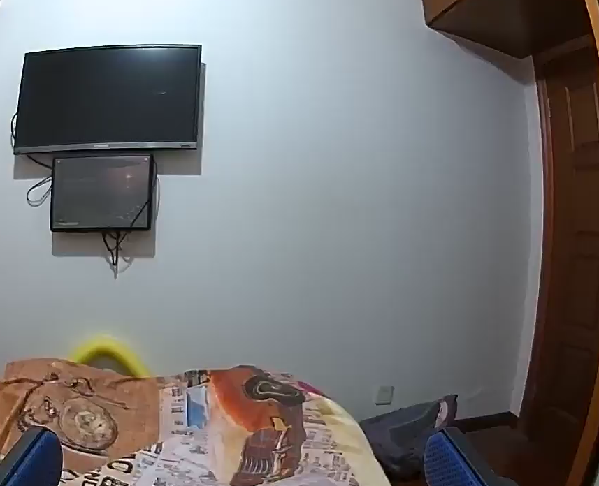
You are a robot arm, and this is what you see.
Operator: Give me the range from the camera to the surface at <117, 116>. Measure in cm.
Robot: Around 147cm
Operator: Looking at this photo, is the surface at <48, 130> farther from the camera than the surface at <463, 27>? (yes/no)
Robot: No
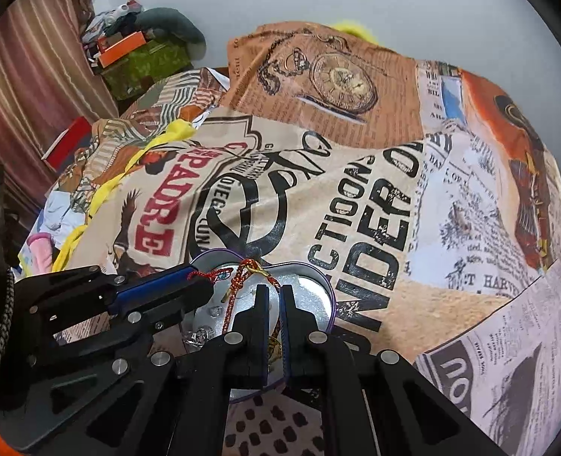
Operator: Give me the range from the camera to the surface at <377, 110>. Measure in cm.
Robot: Around 34cm
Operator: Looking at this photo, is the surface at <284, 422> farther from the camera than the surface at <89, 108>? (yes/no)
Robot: No
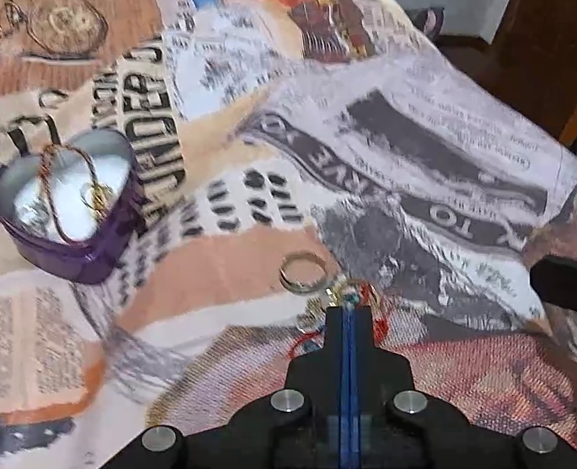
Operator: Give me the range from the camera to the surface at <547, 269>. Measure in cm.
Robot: Around 12cm
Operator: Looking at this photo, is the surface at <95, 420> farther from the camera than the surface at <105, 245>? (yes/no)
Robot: No
